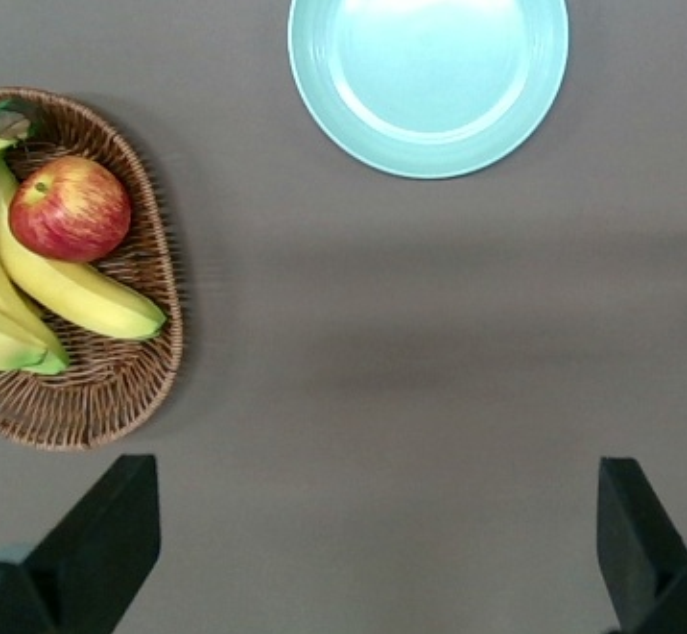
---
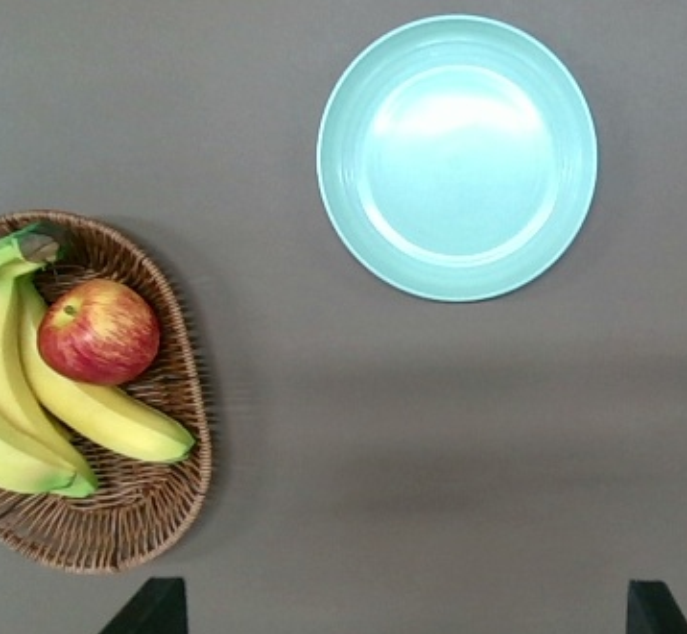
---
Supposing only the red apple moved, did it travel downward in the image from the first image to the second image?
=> Yes
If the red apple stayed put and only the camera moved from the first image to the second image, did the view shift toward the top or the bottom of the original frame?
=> The top
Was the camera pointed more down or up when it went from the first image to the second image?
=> Up
